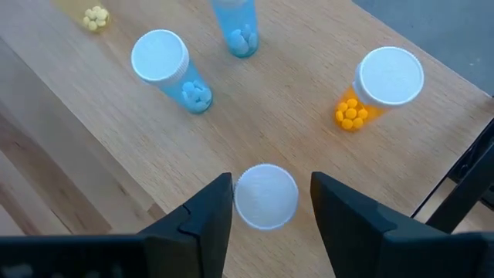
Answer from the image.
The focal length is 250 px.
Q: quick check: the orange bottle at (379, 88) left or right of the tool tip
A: right
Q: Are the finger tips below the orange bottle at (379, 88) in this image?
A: yes
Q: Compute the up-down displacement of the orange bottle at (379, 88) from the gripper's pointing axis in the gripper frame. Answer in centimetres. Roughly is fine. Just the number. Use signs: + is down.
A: -4
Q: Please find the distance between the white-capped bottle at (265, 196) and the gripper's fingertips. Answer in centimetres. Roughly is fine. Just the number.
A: 1
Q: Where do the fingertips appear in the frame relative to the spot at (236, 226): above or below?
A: above
